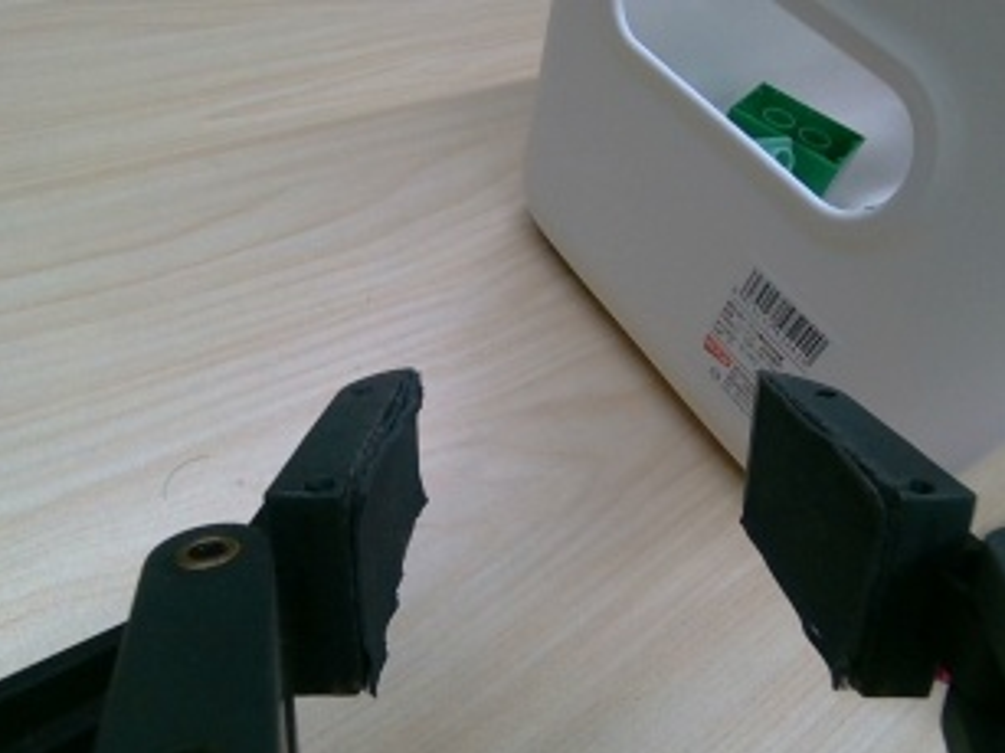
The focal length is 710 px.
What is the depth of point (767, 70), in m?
0.30
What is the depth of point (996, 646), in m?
0.06
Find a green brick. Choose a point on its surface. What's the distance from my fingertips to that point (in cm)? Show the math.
Where the fingertips would meet: at (591, 433), depth ≈ 11.2 cm
Green brick: at (793, 132), depth ≈ 27.6 cm
Forward = object depth - fingertip depth = 27.6 - 11.2 = 16.4 cm
Right of the fingertips ≈ 9.5 cm
Down from the fingertips ≈ -10.8 cm
Total distance = √(forward² + right² + down²) = √(16.4² + 9.5² + (-10.8)²) = 21.8 cm
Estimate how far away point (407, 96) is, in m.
0.29
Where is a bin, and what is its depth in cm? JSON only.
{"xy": [980, 247], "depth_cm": 12.0}
